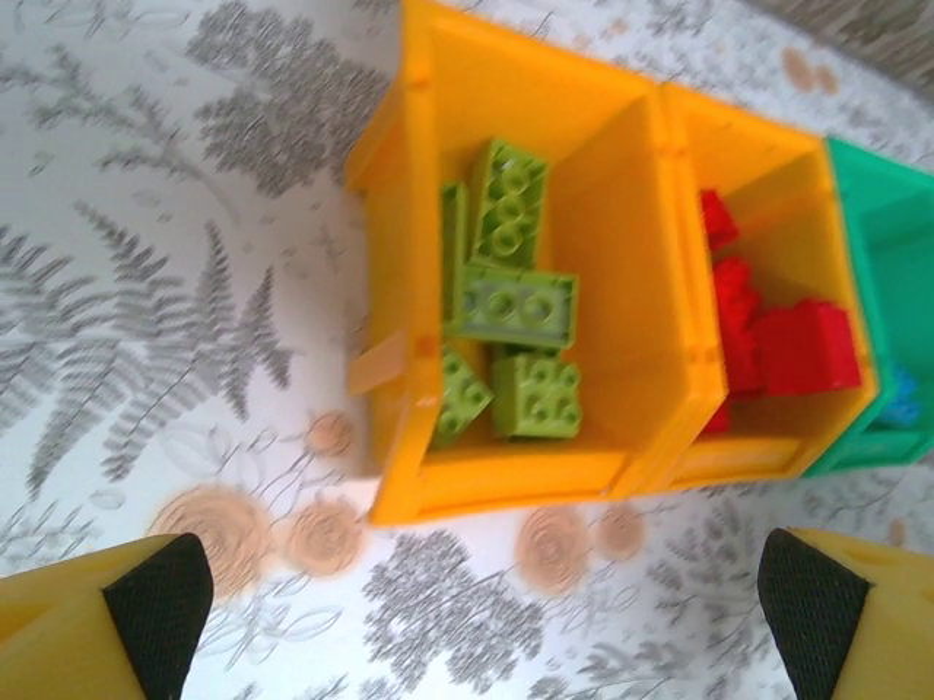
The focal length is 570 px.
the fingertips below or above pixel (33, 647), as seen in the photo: above
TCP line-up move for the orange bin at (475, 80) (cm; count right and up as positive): 0, 7
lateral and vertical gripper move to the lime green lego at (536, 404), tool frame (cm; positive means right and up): 2, -5
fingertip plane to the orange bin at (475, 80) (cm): 18
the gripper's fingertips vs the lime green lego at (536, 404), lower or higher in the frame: lower
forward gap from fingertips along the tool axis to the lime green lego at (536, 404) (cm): 13
